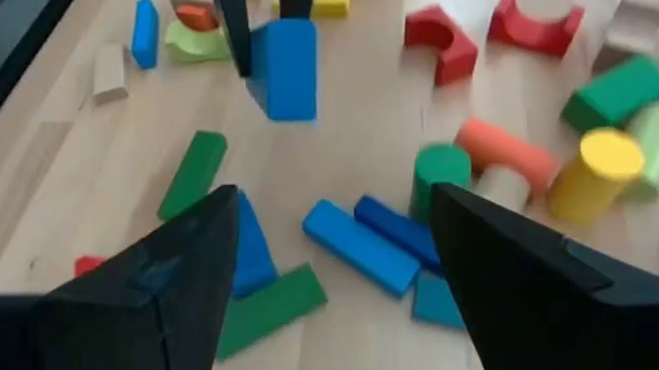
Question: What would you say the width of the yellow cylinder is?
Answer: I'd put it at 33 millimeters.

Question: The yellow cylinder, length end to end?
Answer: I make the yellow cylinder about 67 millimeters.

